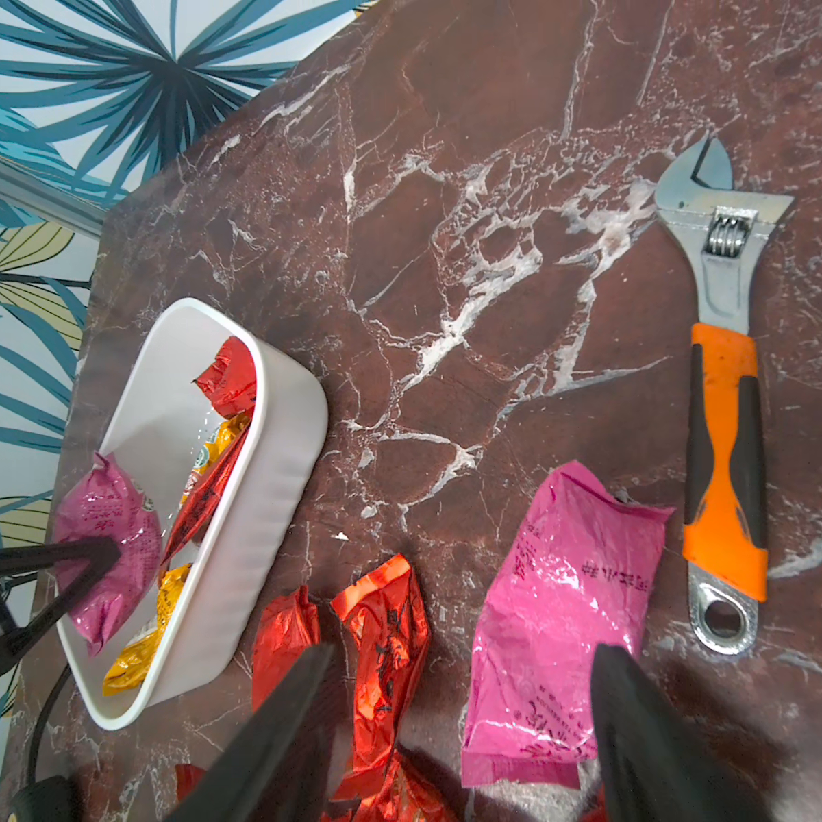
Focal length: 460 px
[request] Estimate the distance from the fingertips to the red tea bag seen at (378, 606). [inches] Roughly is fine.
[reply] About 7 inches from the red tea bag seen at (378, 606).
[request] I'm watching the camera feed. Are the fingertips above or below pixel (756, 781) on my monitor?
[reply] The fingertips appear above pixel (756, 781) in the camera image.
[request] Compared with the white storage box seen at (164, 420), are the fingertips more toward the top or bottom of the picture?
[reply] The fingertips are nearer the bottom of the picture than the white storage box seen at (164, 420).
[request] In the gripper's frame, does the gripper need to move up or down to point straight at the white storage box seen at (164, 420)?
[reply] To aim directly at the white storage box seen at (164, 420), the end effector must shift, in its own frame, down.
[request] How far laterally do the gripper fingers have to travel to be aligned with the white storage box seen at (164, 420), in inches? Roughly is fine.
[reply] About 10 inches to the left, I think.
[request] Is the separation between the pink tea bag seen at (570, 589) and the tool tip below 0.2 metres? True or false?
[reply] True
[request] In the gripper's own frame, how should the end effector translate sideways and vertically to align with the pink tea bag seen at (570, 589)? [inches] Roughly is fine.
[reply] The in-plane displacement from the gripper axis to the pink tea bag seen at (570, 589) amounts to 2 inches to the right and 2 inches down.
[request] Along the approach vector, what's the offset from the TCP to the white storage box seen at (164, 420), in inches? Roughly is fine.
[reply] Approx. 10 inches.
